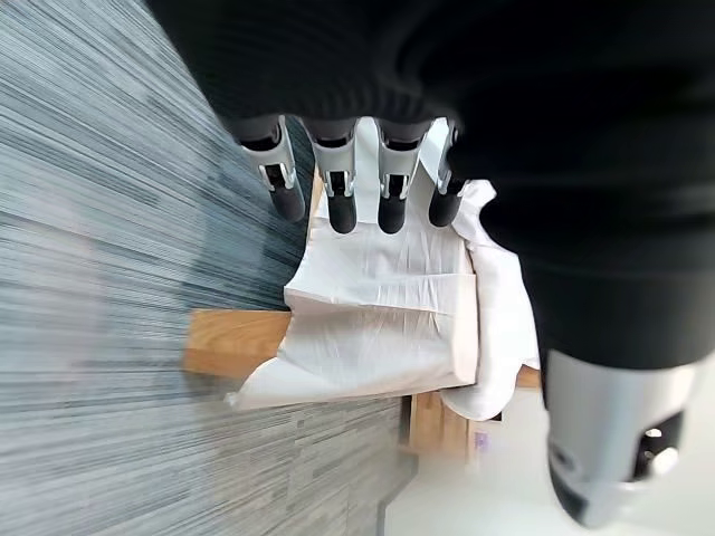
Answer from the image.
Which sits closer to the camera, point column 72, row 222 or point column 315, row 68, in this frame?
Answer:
point column 315, row 68
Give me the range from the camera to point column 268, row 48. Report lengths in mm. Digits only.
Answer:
64
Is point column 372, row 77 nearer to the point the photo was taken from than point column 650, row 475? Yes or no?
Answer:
yes
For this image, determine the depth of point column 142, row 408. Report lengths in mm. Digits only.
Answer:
619
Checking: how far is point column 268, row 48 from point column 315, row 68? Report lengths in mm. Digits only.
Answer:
9
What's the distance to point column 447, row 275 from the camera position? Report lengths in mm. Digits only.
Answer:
523
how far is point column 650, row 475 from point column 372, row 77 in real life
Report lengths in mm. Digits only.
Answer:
117
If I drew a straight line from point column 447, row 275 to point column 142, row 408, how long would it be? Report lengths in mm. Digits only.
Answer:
573
